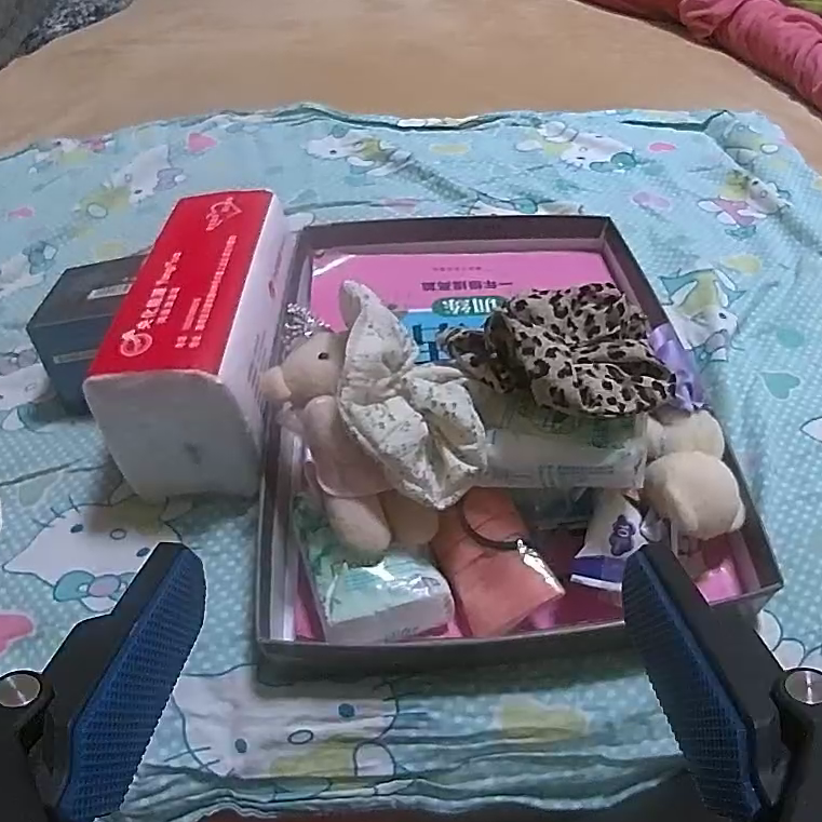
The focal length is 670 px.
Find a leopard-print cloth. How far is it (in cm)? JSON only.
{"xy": [513, 353], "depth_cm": 26.2}
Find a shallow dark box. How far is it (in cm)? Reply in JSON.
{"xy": [81, 305], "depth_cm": 36.7}
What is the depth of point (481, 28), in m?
0.958
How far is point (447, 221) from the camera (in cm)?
46.6
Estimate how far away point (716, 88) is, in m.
0.773
